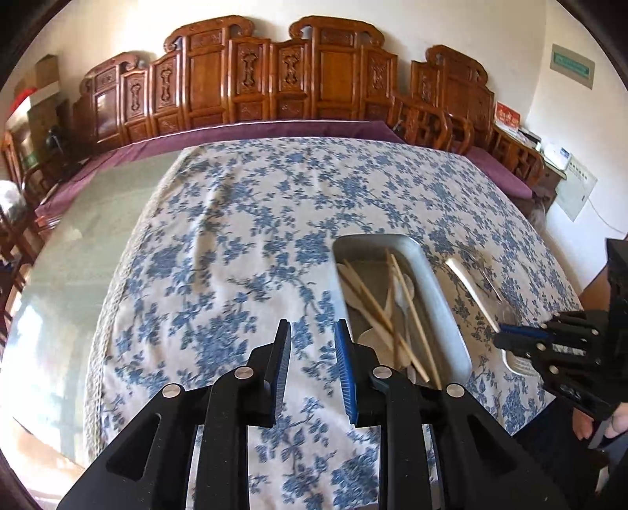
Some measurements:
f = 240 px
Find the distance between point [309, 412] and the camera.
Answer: 21.1 centimetres.
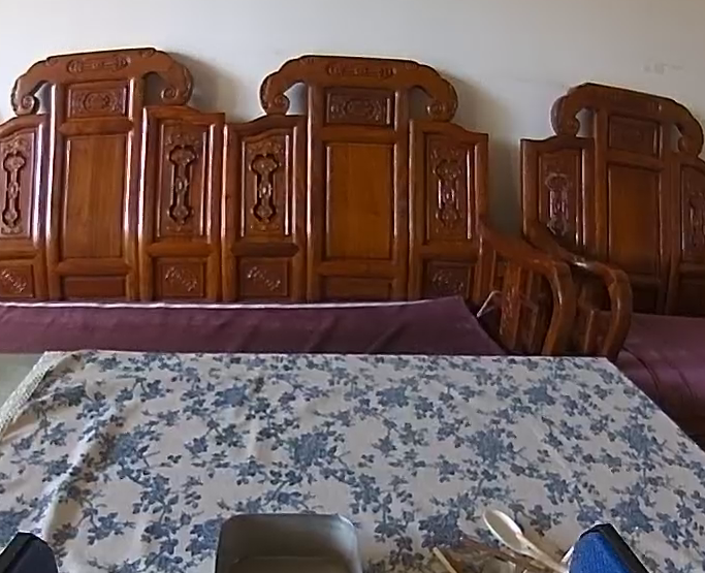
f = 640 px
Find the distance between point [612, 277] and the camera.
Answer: 119.0 centimetres.
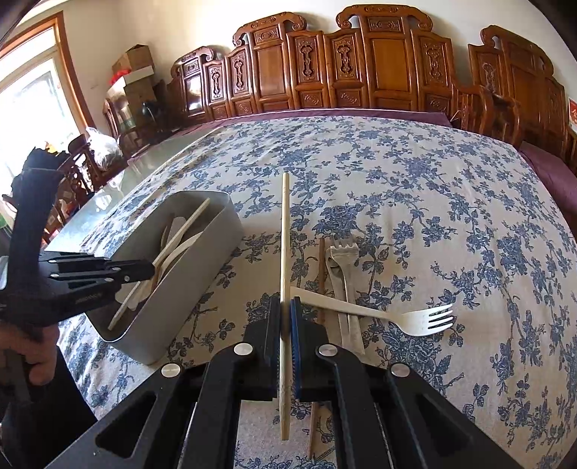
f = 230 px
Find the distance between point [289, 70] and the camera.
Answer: 112.8 centimetres.
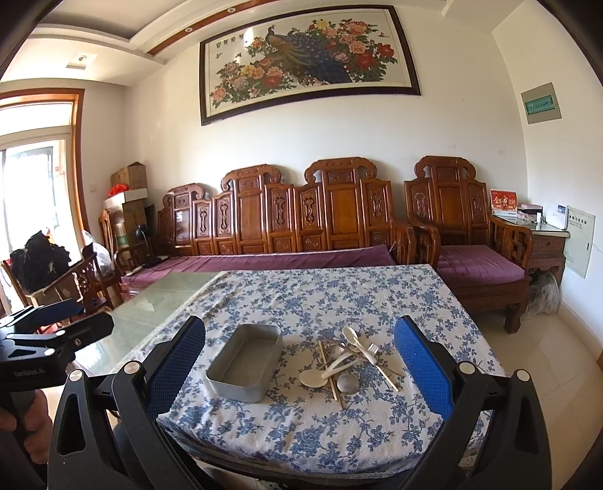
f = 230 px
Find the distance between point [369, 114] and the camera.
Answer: 142.4 centimetres.
